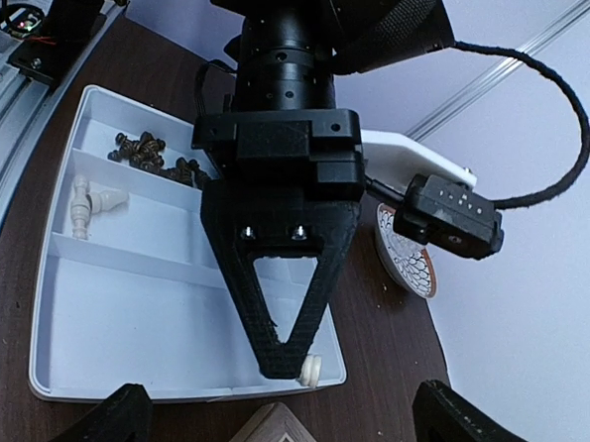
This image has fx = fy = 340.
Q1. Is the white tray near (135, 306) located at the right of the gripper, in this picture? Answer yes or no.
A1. no

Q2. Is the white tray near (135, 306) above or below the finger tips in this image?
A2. above

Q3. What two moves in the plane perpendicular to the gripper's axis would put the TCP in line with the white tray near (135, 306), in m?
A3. 0.111 left; 0.064 down

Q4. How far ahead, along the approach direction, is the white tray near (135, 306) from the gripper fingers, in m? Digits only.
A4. 0.131

